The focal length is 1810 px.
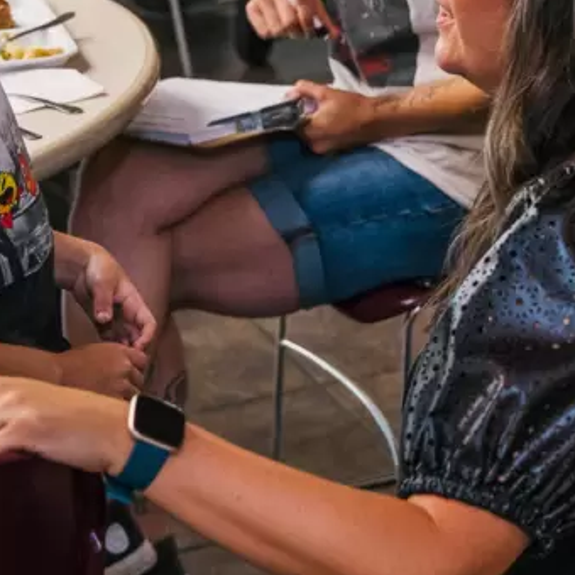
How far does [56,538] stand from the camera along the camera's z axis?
1208mm

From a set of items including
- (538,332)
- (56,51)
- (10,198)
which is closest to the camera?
(538,332)

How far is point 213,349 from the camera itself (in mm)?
3256

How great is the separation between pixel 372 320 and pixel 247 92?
0.33m

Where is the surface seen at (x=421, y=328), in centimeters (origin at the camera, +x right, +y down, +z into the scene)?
(22, 7, 299)

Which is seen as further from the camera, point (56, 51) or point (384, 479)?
point (384, 479)

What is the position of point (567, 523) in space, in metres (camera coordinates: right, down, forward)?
(0.18, 0.15, 1.18)

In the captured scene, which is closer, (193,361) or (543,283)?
(543,283)

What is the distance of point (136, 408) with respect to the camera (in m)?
1.18

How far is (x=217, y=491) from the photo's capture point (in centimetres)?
119

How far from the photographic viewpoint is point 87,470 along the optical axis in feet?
3.92

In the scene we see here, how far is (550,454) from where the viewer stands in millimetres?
1159

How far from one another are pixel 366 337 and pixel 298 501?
205cm

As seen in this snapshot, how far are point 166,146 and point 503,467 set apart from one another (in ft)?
3.80

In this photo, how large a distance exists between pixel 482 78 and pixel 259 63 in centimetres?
325

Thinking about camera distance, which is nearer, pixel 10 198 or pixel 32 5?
pixel 10 198

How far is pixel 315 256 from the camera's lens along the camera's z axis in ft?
7.30

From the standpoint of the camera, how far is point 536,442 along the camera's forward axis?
1.16 meters

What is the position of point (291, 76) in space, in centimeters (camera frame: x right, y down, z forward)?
(1, -53, 457)

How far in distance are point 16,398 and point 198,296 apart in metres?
1.15

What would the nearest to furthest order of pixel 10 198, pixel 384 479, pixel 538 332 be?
pixel 538 332, pixel 10 198, pixel 384 479

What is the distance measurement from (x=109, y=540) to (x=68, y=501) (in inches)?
47.2

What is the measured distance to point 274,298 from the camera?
2.26 metres
